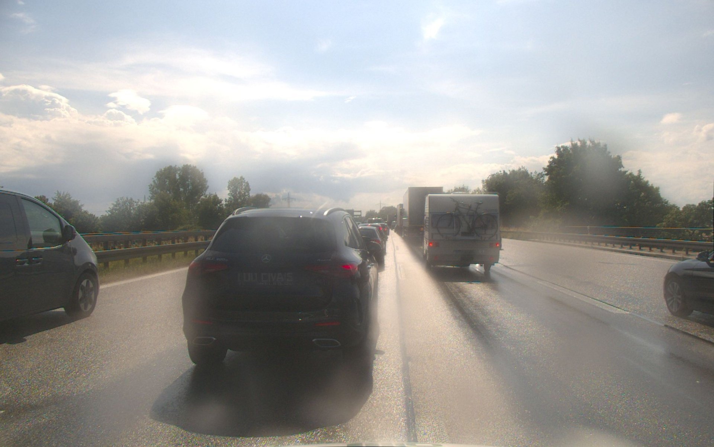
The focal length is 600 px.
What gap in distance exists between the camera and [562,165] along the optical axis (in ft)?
186

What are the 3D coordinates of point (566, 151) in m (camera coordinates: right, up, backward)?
(19.72, 6.36, -58.23)

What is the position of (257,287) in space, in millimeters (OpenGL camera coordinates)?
(-972, -586, -5521)

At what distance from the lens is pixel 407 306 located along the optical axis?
37.3 ft

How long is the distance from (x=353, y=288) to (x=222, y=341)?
49.7 inches

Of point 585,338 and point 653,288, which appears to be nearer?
point 585,338

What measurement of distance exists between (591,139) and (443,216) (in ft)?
141

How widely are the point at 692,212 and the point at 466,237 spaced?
126 ft

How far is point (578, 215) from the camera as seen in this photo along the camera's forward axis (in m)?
57.2

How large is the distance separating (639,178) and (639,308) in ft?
164

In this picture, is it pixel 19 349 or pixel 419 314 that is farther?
pixel 419 314

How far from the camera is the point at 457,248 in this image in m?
17.9

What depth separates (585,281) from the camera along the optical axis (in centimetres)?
1586

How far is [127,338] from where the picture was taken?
791 cm

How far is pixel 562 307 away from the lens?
11090mm

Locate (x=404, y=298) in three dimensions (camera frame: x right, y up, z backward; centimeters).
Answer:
(85, -153, -1237)

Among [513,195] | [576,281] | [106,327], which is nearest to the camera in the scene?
[106,327]

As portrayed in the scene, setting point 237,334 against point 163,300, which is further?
point 163,300

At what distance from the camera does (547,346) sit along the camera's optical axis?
717cm

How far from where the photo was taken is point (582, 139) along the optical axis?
58.3m

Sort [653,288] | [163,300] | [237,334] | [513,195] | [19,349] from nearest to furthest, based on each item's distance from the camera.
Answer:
[237,334]
[19,349]
[163,300]
[653,288]
[513,195]

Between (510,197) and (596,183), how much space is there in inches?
964

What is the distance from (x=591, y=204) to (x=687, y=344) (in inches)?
1925
